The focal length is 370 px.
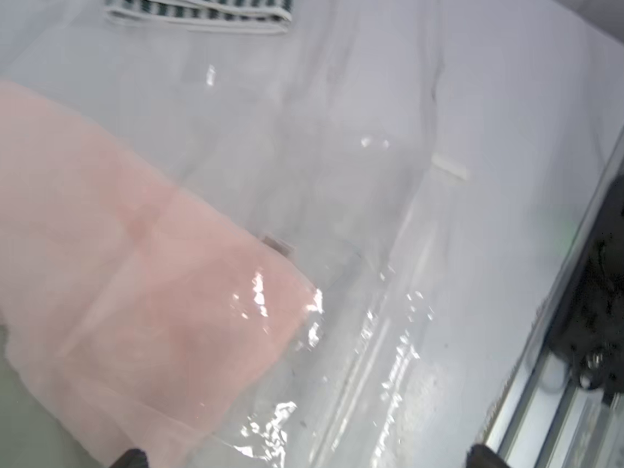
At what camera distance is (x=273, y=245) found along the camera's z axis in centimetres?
30.0

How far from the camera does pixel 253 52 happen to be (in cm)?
36.6

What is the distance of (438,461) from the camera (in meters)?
0.28

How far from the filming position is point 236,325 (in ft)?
0.85

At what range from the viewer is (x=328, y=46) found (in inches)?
15.22

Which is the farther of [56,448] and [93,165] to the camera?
[93,165]

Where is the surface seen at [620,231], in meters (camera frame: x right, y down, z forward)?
(0.263, -0.001, 0.332)

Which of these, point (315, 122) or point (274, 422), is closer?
point (274, 422)

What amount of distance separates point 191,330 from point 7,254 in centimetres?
13.5

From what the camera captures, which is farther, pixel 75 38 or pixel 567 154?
pixel 567 154

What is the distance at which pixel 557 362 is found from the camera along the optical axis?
32.1 centimetres

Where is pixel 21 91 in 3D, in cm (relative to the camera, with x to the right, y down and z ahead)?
(-24.4, -11.1, 29.7)

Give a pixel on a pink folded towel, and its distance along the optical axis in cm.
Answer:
[67,242], 25.3 cm

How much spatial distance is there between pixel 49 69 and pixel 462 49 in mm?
412

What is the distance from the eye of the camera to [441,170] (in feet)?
1.20

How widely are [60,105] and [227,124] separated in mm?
137

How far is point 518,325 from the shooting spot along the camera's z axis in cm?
32.7

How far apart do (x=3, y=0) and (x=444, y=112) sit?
431mm
